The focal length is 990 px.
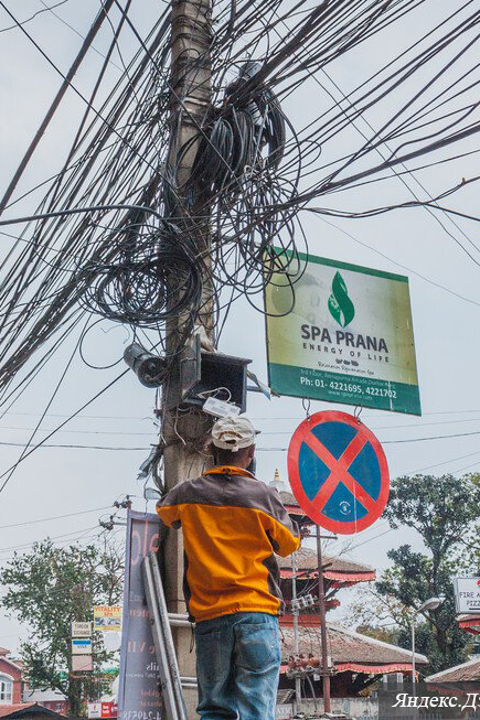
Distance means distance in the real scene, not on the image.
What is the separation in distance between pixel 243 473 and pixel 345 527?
77.3 inches

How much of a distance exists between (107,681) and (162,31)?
44.5 meters

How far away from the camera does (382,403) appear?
6657mm

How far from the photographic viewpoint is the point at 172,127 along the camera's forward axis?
609 cm

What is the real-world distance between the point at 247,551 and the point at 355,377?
2.64m

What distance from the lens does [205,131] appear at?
6.02 metres

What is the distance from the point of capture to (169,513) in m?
4.33

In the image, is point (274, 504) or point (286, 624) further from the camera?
point (286, 624)

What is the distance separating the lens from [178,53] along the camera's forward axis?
6.20 meters

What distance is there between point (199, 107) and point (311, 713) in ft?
78.7

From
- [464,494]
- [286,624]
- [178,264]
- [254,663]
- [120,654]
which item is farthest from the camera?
[464,494]

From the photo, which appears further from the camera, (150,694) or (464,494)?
(464,494)

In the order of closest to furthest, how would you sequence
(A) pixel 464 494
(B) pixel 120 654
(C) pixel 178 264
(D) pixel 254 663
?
(D) pixel 254 663 < (B) pixel 120 654 < (C) pixel 178 264 < (A) pixel 464 494

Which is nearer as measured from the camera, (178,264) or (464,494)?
(178,264)

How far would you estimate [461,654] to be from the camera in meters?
43.1

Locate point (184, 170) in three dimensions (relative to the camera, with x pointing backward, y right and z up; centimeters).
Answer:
(-602, -33, 114)

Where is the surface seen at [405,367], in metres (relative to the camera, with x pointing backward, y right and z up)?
(-6.87, 1.15, -0.05)

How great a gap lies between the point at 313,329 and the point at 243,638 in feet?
9.47

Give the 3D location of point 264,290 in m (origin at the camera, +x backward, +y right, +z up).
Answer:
(-6.47, 0.16, 0.45)

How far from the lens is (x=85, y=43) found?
5.57 metres

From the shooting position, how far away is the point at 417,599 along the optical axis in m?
44.6

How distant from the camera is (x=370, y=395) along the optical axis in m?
6.65

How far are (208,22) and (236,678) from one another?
407 centimetres
